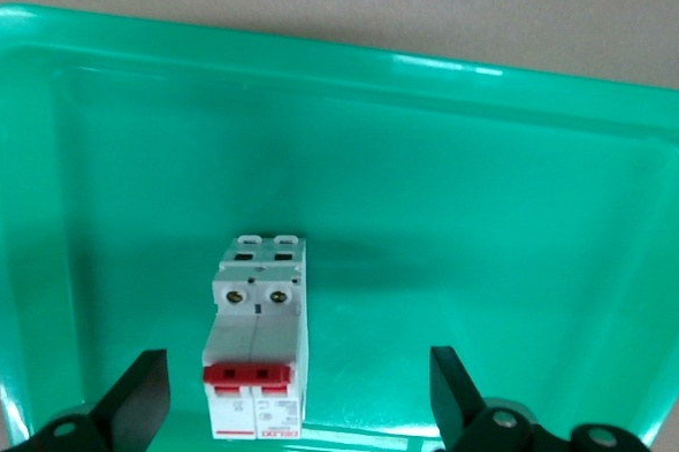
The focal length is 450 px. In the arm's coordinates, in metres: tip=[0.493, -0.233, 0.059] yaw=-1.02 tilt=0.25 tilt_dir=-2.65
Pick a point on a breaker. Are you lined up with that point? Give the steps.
Breaker: pixel (254, 353)
Going straight down, the gripper lands at: (299, 346)
Gap right in the image ≈ -0.017 m
Gap up in the image ≈ -0.001 m
Image right, in the arm's axes = (cos(yaw), sin(yaw)) = (cos(-1.02), sin(-1.02)) = (0.523, -0.852)
Image up, in the arm's axes = (-sin(yaw), cos(yaw)) = (0.852, 0.523)
Move = gap right × image right + gap up × image up = -0.017 × (0.523, -0.852) + (-0.001) × (0.852, 0.523) = (-0.010, 0.014) m
Target = tip + move = (0.493, -0.233) + (-0.010, 0.014) = (0.483, -0.219) m
Length of the move = √((-0.010)² + 0.014²) = 0.017 m
Lined up (within 0.02 m)? 0.017 < 0.02, so yes
